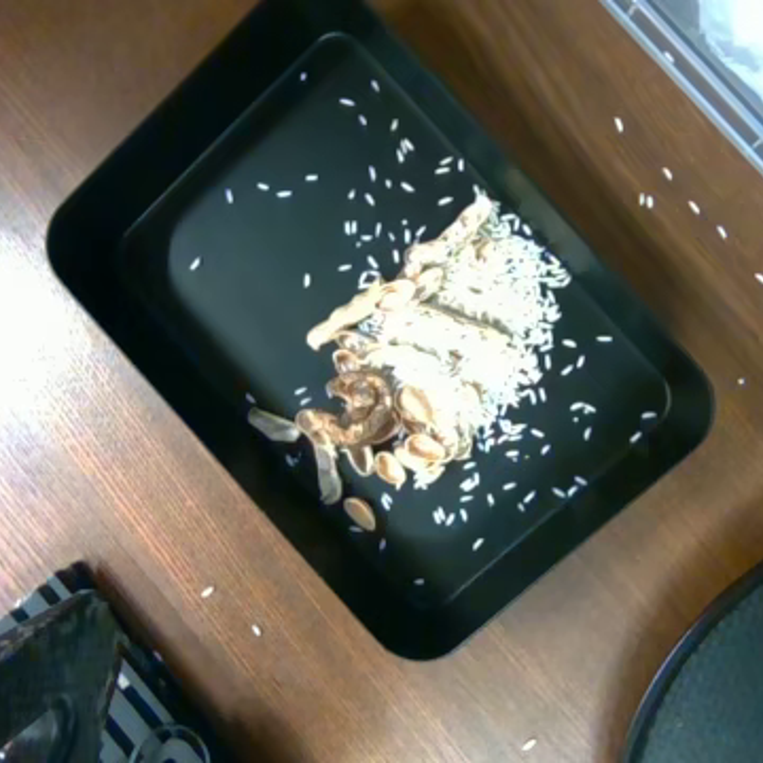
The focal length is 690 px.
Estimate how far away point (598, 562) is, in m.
0.338
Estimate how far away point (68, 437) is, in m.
0.361
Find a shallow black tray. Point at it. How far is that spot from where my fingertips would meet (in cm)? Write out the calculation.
Where the fingertips would meet: pixel (447, 626), depth ≈ 9.5 cm
Shallow black tray: pixel (183, 263), depth ≈ 34.8 cm
Forward = object depth - fingertip depth = 34.8 - 9.5 = 25.3 cm
Right of the fingertips ≈ -13.6 cm
Down from the fingertips ≈ -9.4 cm
Total distance = sqrt(forward^2 + right^2 + down^2) = sqrt(25.3^2 + (-13.6)^2 + (-9.4)^2) = 30.2 cm
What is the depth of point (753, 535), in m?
0.331
